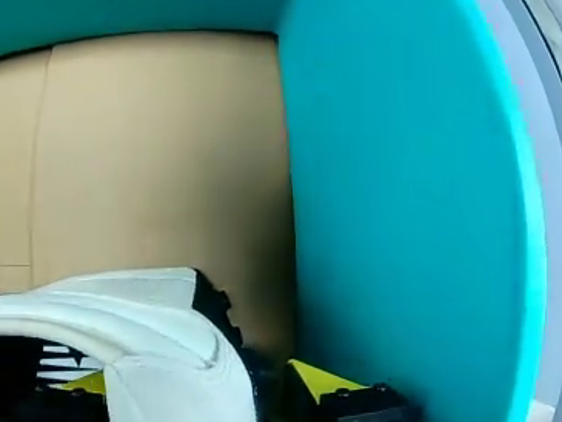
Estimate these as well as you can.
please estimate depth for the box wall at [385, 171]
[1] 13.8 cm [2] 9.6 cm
[2] 9.6 cm
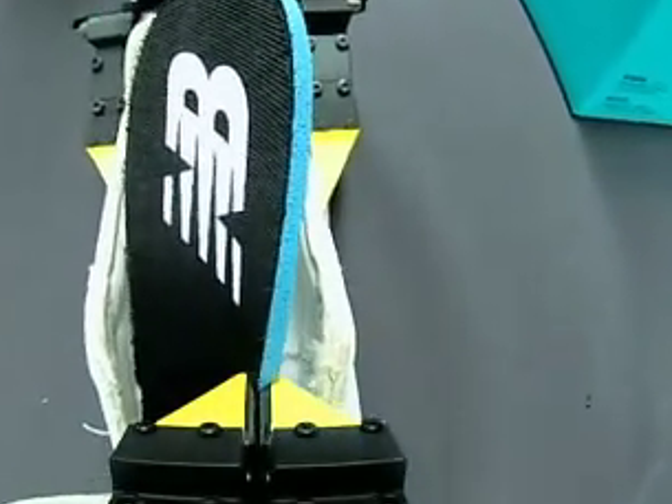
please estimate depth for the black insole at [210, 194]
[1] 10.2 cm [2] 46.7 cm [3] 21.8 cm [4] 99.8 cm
[1] 10.2 cm
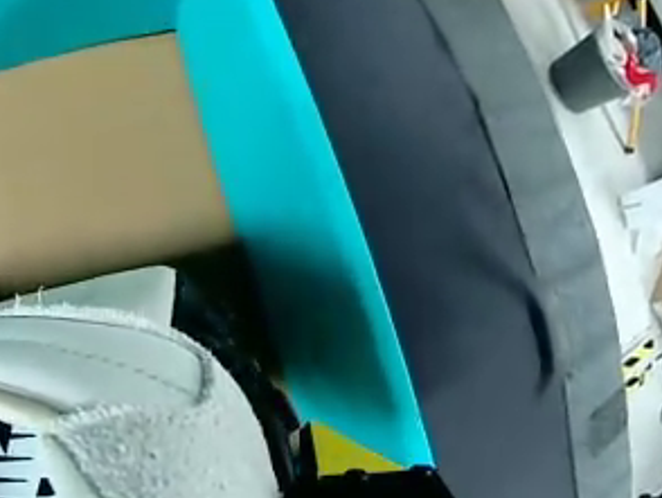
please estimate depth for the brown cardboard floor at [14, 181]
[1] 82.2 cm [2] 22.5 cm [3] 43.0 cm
[2] 22.5 cm
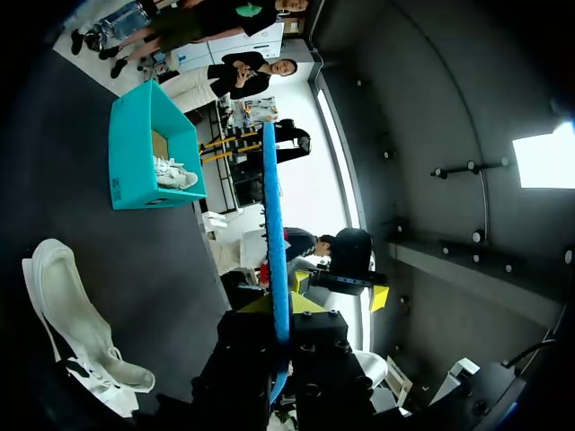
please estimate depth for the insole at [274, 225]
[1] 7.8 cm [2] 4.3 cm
[1] 7.8 cm
